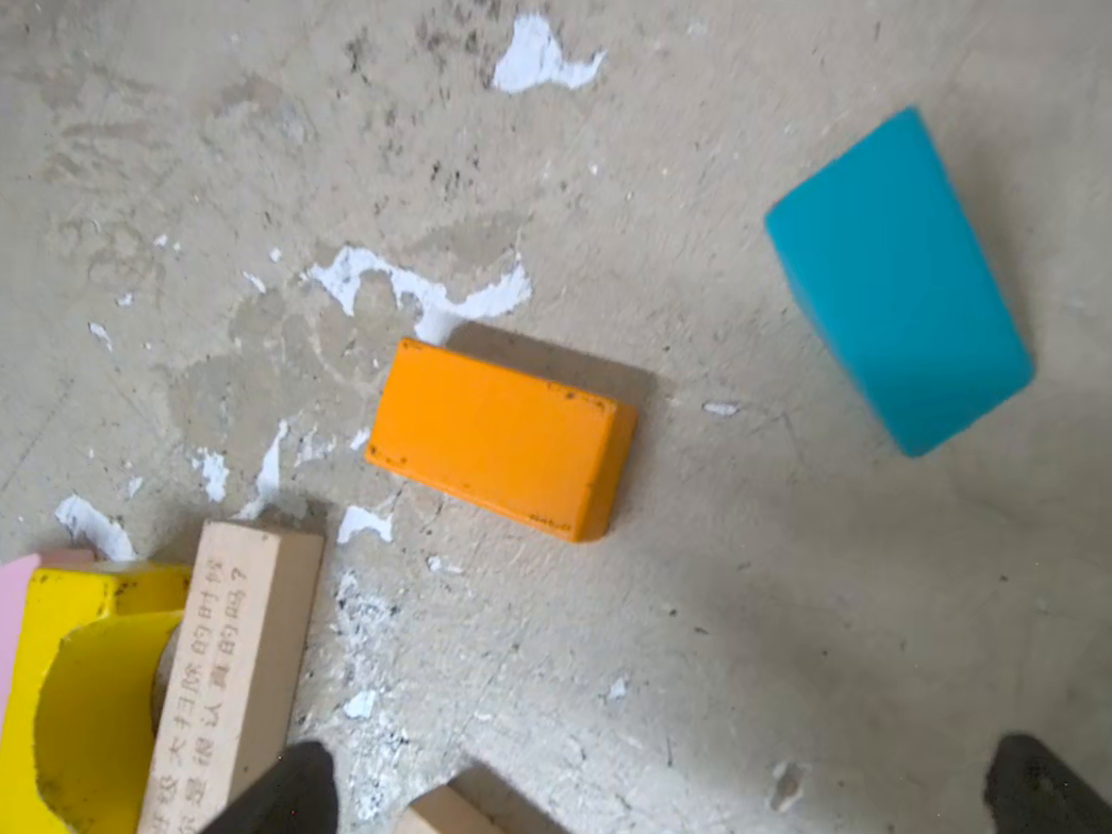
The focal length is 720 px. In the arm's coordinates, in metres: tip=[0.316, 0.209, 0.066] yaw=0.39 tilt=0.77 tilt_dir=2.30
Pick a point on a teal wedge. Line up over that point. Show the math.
Teal wedge: at (896, 281)
Going straight down, the gripper lands at: (732, 708)
Gap right in the image ≈ 0.037 m
Gap up in the image ≈ 0.070 m
Image right, in the arm's axes = (cos(yaw), sin(yaw)) = (cos(0.39), sin(0.39)) = (0.925, 0.380)
Image up, in the arm's axes = (-sin(yaw), cos(yaw)) = (-0.380, 0.925)
Move = gap right × image right + gap up × image up = 0.037 × (0.925, 0.380) + 0.070 × (-0.380, 0.925) = (0.008, 0.079) m
Target = tip + move = (0.316, 0.209) + (0.008, 0.079) = (0.324, 0.288) m
Distance to move = √(0.008² + 0.079²) = 0.079 m
Lined up already (within 0.02 m)? 0.079 ≥ 0.02, so no
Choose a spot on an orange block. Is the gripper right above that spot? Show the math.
Orange block: at (500, 438)
Going straight down, the gripper lands at: (732, 708)
Gap right in the image ≈ -0.046 m
Gap up in the image ≈ 0.051 m
Image right, in the arm's axes = (cos(yaw), sin(yaw)) = (cos(0.39), sin(0.39)) = (0.925, 0.380)
Image up, in the arm's axes = (-sin(yaw), cos(yaw)) = (-0.380, 0.925)
Move = gap right × image right + gap up × image up = -0.046 × (0.925, 0.380) + 0.051 × (-0.380, 0.925) = (-0.062, 0.030) m
Target = tip + move = (0.316, 0.209) + (-0.062, 0.030) = (0.254, 0.239) m
Distance to move = √((-0.062)² + 0.030²) = 0.069 m
Lined up (within 0.02 m)? 0.069 ≥ 0.02, so no
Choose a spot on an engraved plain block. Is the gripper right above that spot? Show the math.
Engraved plain block: at (229, 680)
Going straight down, the gripper lands at: (732, 708)
Gap right in the image ≈ -0.118 m
Gap up in the image ≈ 0.002 m
Image right, in the arm's axes = (cos(yaw), sin(yaw)) = (cos(0.39), sin(0.39)) = (0.925, 0.380)
Image up, in the arm's axes = (-sin(yaw), cos(yaw)) = (-0.380, 0.925)
Move = gap right × image right + gap up × image up = -0.118 × (0.925, 0.380) + 0.002 × (-0.380, 0.925) = (-0.110, -0.043) m
Target = tip + move = (0.316, 0.209) + (-0.110, -0.043) = (0.206, 0.166) m
Distance to move = √((-0.110)² + (-0.043)²) = 0.118 m
Lined up (within 0.02 m)? 0.118 ≥ 0.02, so no
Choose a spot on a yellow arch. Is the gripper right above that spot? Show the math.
Yellow arch: at (80, 712)
Going straight down, the gripper lands at: (732, 708)
Gap right in the image ≈ -0.160 m
Gap up in the image ≈ -0.006 m
Image right, in the arm's axes = (cos(yaw), sin(yaw)) = (cos(0.39), sin(0.39)) = (0.925, 0.380)
Image up, in the arm's axes = (-sin(yaw), cos(yaw)) = (-0.380, 0.925)
Move = gap right × image right + gap up × image up = -0.160 × (0.925, 0.380) + (-0.006) × (-0.380, 0.925) = (-0.146, -0.066) m
Target = tip + move = (0.316, 0.209) + (-0.146, -0.066) = (0.170, 0.143) m
Distance to move = √((-0.146)² + (-0.066)²) = 0.160 m
Lined up (within 0.02 m)? 0.160 ≥ 0.02, so no
